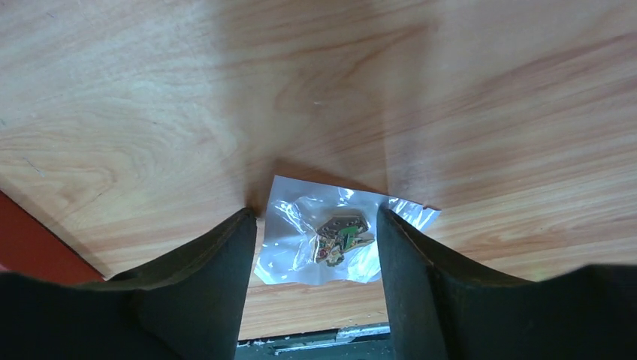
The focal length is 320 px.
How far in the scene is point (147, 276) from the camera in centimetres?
7.3

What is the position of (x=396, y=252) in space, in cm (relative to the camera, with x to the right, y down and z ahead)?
(2.7, 2.5, 10.7)

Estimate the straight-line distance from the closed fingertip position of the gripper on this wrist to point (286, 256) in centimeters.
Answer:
2.6

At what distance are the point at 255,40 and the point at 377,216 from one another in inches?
3.45

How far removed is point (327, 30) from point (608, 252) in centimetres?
18.5

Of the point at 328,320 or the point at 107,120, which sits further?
the point at 328,320

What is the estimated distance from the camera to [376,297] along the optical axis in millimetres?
199

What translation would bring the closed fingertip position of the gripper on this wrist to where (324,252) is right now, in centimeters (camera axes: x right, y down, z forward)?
(1.0, 1.9, 0.9)

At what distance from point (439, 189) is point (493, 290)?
96mm

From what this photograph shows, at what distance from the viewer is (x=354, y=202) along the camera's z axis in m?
0.143

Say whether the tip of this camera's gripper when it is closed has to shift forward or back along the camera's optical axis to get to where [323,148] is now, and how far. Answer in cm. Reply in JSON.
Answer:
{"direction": "back", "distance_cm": 2.4}

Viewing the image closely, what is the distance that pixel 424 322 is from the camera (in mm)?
79

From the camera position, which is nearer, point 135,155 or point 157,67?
point 157,67

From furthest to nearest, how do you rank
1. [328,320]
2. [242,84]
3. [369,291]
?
[328,320], [369,291], [242,84]

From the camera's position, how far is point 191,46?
0.329 ft

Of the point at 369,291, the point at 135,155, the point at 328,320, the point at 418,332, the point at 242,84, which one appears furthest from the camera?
the point at 328,320

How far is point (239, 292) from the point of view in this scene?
118 mm

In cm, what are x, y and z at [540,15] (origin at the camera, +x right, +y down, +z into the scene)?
(6.6, -4.8, 9.3)

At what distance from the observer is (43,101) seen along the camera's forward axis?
11.3 cm

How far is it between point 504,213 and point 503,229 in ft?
0.042

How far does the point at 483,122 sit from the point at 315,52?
0.218 ft

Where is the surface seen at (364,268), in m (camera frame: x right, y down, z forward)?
(0.026, 0.048, 0.170)

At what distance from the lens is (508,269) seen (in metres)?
0.178

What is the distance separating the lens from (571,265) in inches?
6.90

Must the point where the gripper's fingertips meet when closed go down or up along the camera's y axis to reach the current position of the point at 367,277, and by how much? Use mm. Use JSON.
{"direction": "down", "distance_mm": 37}

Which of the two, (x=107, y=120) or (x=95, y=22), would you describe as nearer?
(x=95, y=22)

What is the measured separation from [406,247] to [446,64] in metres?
0.060
